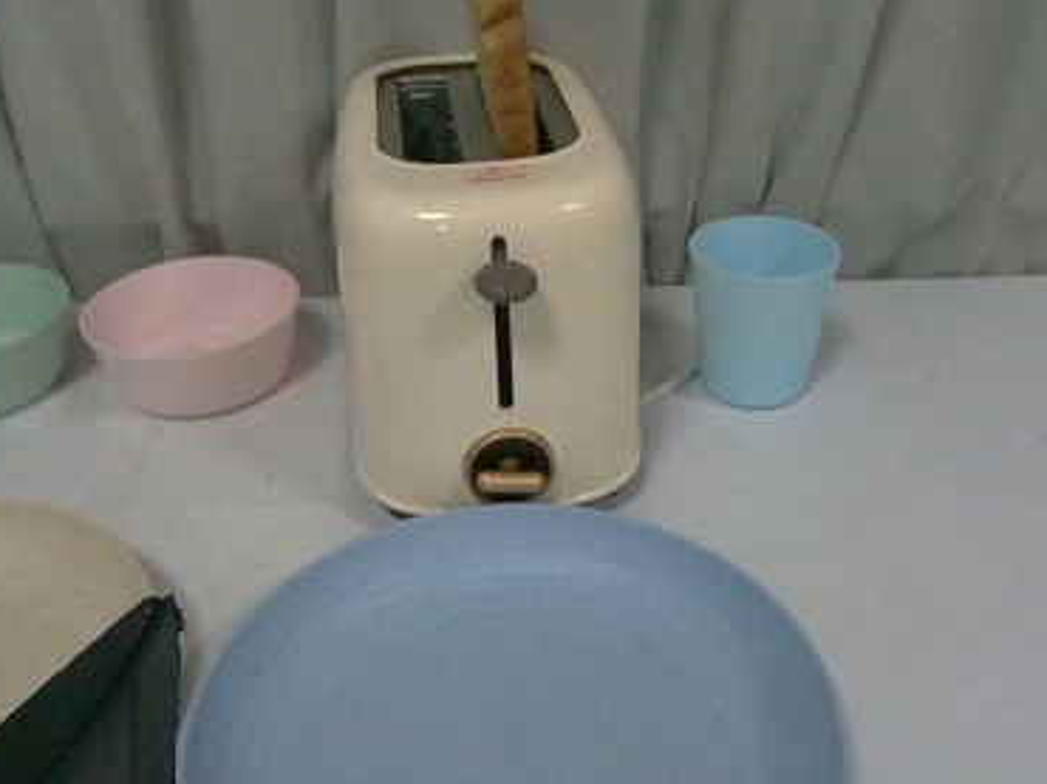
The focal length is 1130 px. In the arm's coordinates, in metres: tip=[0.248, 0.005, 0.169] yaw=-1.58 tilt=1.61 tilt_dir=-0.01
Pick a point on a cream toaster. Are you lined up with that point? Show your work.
Cream toaster: pixel (488, 264)
Where the gripper would land if lowered vertically: below the picture
Offset right in the picture ≈ -0.019 m
Offset up in the picture ≈ 0.326 m
Picture right, in the arm's axes = (cos(yaw), sin(yaw)) = (cos(-1.58), sin(-1.58)) = (-0.009, -1.000)
Picture up, in the arm's axes = (-sin(yaw), cos(yaw)) = (1.000, -0.009)
Move = offset right · picture right + offset up · picture up = -0.019 · (-0.009, -1.000) + 0.326 · (1.000, -0.009) = (0.326, 0.016) m
New position = tip + move = (0.248, 0.005) + (0.326, 0.016) = (0.574, 0.021) m
Length of the move = √(0.326² + 0.016²) = 0.326 m
Lined up (within 0.02 m)? 0.326 ≥ 0.02, so no
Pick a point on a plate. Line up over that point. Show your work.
Plate: pixel (513, 759)
Where the gripper would land if lowered vertically: below the picture
Offset right in the picture ≈ -0.013 m
Offset up in the picture ≈ 0.208 m
Picture right, in the arm's axes = (cos(yaw), sin(yaw)) = (cos(-1.58), sin(-1.58)) = (-0.009, -1.000)
Picture up, in the arm's axes = (-sin(yaw), cos(yaw)) = (1.000, -0.009)
Move = offset right · picture right + offset up · picture up = -0.013 · (-0.009, -1.000) + 0.208 · (1.000, -0.009) = (0.208, 0.011) m
New position = tip + move = (0.248, 0.005) + (0.208, 0.011) = (0.456, 0.016) m
Length of the move = √(0.208² + 0.011²) = 0.208 m
Lined up to begin with (within 0.02 m)? 0.208 ≥ 0.02, so no
